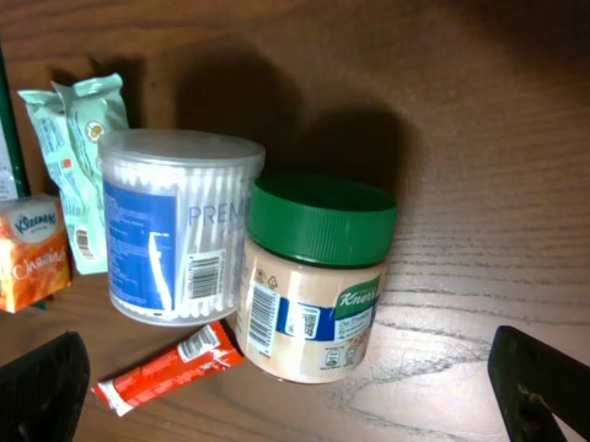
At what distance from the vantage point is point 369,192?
0.18 metres

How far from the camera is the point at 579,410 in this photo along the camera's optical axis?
2.74 inches

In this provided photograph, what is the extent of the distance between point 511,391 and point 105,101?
23.1cm

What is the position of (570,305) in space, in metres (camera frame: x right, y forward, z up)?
(0.127, 0.186, -0.039)

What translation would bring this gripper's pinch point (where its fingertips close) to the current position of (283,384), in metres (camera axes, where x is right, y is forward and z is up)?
(-0.004, 0.164, -0.072)

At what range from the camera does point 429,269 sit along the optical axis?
0.21 m

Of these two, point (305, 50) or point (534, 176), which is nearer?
point (534, 176)

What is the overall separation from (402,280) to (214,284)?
0.10m

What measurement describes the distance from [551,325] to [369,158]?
0.385 feet

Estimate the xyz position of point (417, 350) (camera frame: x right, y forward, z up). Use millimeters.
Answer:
(67, 220, -71)

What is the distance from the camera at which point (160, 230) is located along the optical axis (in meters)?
0.17

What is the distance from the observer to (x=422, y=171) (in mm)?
196

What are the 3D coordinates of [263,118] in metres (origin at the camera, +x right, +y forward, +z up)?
(-0.017, 0.220, 0.057)

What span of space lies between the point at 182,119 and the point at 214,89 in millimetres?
29

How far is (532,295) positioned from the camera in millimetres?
191

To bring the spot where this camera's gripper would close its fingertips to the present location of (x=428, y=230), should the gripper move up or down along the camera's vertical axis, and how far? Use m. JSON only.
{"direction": "up", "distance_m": 0.030}

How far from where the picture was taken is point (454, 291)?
0.670ft

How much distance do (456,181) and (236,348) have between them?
172mm

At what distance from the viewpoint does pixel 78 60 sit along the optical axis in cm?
25.8

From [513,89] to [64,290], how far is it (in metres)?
0.34

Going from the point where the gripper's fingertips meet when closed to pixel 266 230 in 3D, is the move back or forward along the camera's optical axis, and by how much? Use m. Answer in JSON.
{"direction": "forward", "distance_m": 0.068}

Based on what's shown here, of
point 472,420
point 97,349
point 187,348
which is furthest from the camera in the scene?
point 97,349

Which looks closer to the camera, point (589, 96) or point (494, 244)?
point (589, 96)

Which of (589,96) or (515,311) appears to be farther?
(515,311)

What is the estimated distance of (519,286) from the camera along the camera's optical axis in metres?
0.19

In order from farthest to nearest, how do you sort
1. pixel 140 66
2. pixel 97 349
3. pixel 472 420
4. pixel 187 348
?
pixel 97 349 > pixel 187 348 > pixel 140 66 > pixel 472 420

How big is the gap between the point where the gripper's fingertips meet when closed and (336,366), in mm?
88
